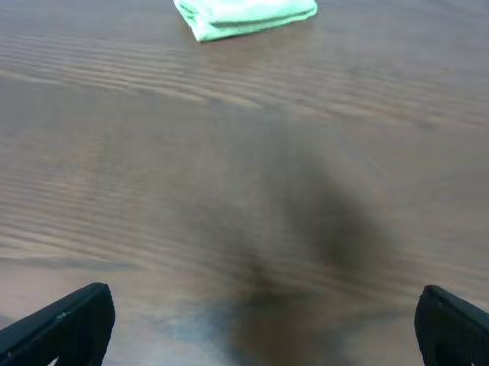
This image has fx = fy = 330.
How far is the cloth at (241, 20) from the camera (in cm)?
41.0
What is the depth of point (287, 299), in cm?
25.1
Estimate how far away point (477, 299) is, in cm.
25.3
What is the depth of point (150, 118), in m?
0.336
